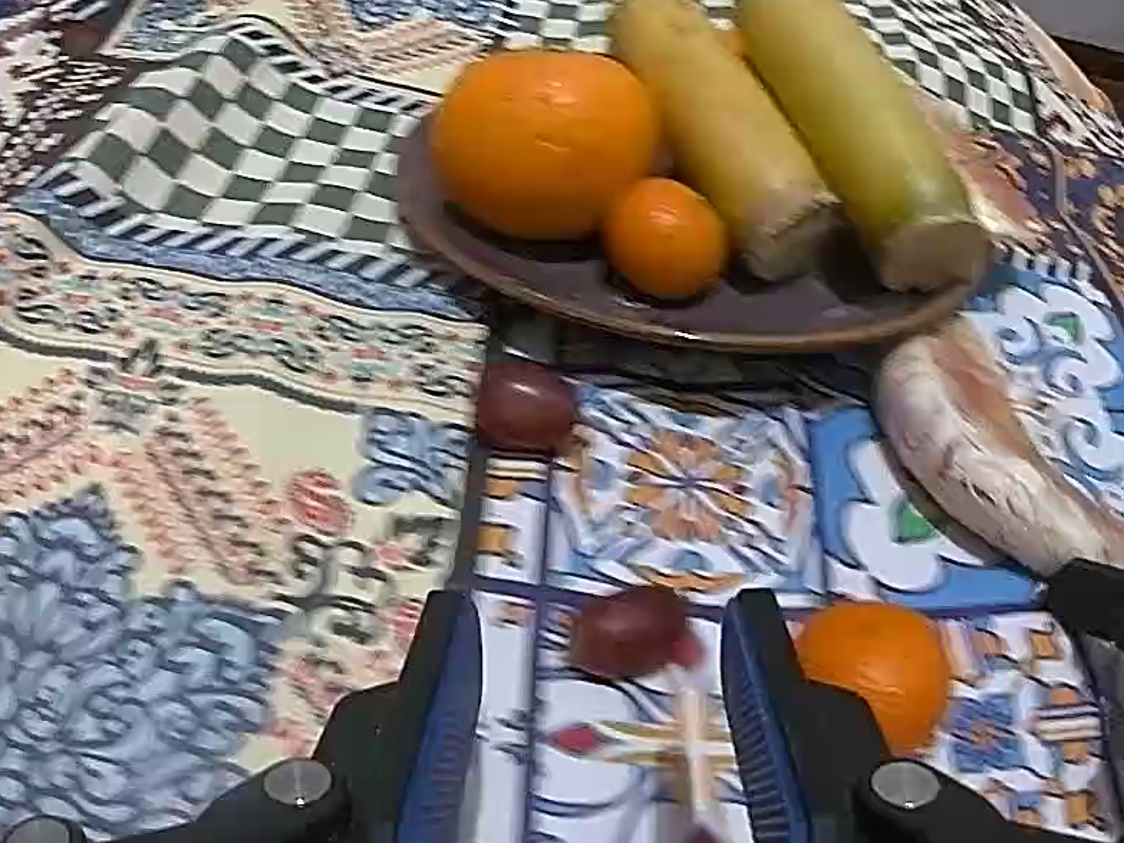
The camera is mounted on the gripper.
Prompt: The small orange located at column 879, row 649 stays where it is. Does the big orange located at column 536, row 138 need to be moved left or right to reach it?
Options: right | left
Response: right

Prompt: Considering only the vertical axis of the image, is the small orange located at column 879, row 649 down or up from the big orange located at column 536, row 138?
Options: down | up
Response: down

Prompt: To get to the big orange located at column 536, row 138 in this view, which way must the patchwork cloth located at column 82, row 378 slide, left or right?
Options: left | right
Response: right

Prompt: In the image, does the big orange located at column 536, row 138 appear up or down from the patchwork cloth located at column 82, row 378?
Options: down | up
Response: up

